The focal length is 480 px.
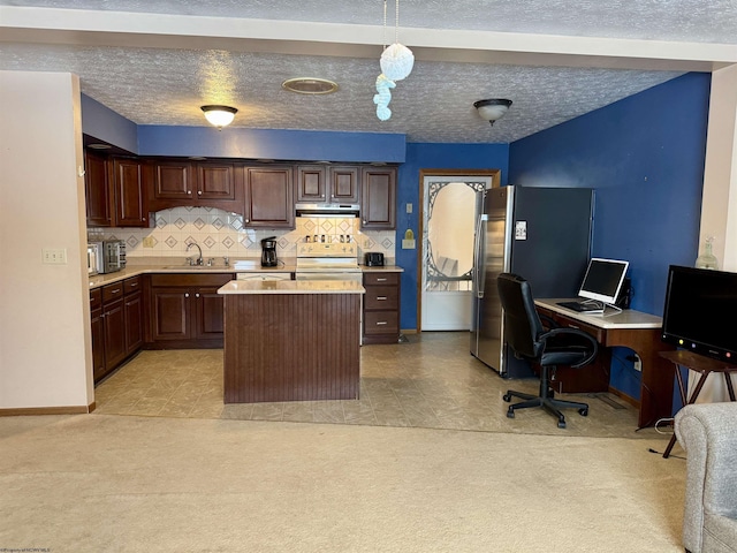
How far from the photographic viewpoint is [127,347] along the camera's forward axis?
4.69m

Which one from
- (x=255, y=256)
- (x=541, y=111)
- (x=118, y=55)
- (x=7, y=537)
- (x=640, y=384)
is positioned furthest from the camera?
(x=255, y=256)

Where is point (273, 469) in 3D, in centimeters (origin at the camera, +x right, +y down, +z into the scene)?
(-53, 108, 271)

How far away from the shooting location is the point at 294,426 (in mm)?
3277

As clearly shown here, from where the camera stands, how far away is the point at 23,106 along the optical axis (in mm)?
3281

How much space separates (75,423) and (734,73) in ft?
15.6

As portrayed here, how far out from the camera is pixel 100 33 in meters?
2.40

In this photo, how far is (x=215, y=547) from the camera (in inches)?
80.7

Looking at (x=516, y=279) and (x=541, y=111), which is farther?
(x=541, y=111)

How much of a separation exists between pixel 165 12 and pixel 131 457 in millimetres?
2435

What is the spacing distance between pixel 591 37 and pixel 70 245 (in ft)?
11.6

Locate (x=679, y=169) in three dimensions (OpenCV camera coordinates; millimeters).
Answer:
(2158, -738, 3348)

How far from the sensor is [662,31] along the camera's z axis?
261 cm

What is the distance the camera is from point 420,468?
9.00 ft

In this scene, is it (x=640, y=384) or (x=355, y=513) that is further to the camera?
(x=640, y=384)

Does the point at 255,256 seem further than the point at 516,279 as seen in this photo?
Yes

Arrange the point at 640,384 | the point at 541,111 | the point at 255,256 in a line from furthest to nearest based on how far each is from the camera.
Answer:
the point at 255,256, the point at 541,111, the point at 640,384

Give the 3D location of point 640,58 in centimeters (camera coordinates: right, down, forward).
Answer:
(154, -123, 273)

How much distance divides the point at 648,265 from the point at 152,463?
363 cm

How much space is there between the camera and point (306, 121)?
477cm

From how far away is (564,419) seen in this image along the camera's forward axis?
3389mm

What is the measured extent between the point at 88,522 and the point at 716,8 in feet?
12.6

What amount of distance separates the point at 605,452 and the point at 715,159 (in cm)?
194
